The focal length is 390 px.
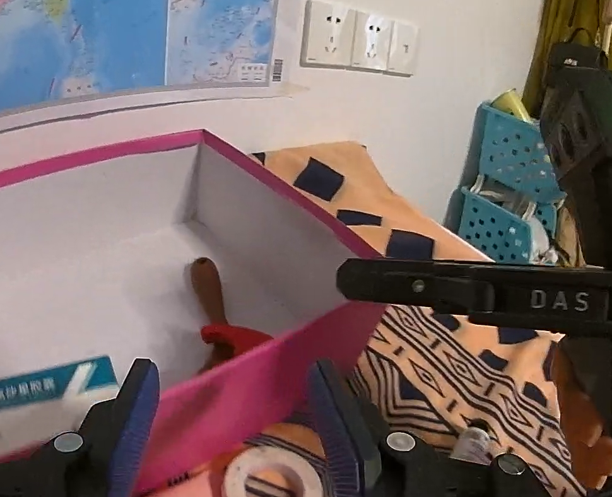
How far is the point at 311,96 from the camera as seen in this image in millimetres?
480

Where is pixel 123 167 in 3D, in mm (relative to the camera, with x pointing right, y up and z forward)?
(-158, 74, 311)

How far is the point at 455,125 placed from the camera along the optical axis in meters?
0.778

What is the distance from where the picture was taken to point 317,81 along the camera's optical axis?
475 millimetres

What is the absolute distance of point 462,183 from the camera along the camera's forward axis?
936mm

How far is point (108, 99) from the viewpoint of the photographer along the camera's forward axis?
31.2 cm

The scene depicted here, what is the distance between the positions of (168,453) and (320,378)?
11.0cm

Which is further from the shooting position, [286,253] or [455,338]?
[455,338]

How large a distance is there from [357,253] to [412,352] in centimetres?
12.3

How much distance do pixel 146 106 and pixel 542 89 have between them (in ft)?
3.841

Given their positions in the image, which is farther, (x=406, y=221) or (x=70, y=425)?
(x=406, y=221)

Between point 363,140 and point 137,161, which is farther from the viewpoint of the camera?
point 363,140

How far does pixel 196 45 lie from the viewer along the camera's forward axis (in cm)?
34.5

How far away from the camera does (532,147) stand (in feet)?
2.464

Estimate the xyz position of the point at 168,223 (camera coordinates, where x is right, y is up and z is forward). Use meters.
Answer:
(-0.141, 0.027, 0.383)

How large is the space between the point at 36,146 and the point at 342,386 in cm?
34.1

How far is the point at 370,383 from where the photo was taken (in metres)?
0.283

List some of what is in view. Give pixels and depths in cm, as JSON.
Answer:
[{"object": "dark brown wooden handle", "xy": [209, 292], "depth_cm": 31.5}, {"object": "red plastic corkscrew", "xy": [233, 337], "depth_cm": 26.3}]
